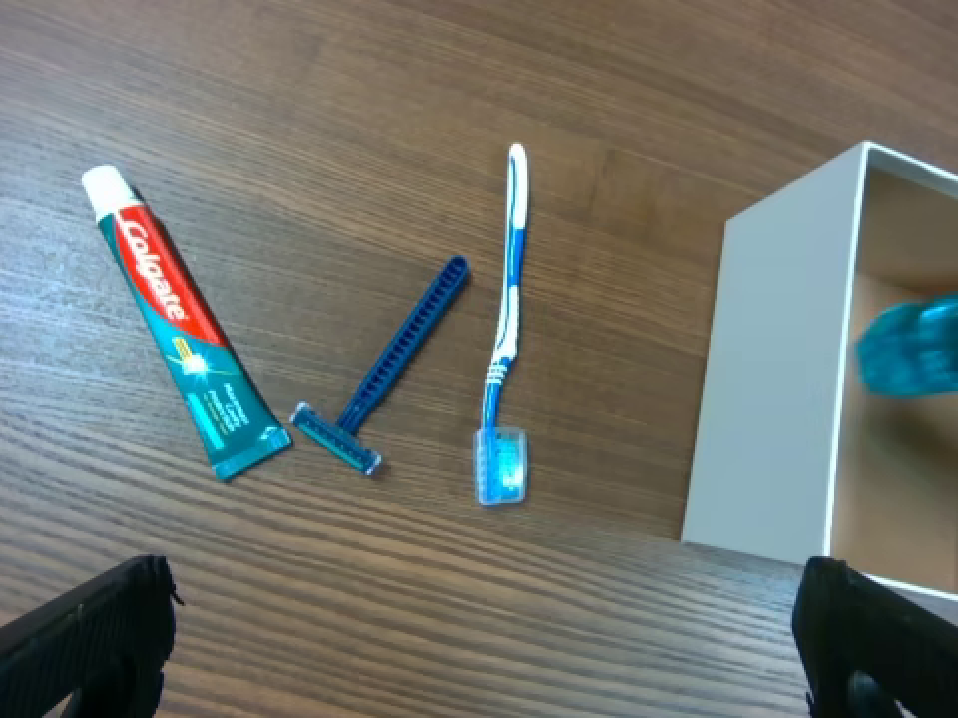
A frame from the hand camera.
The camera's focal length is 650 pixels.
Operator: Nearest to the fingers out of the bottle at <941, 342> and the blue razor at <334, 435>?
Robot: The blue razor.
Operator: Distance the end effector must still advance to draw level with the toothbrush at <497, 439>? Round it.
Robot: 19 centimetres.
Operator: Relative to the gripper, how far over to the left or right is the toothpaste tube at <240, 429>? Round it.
Robot: Left 11 centimetres.
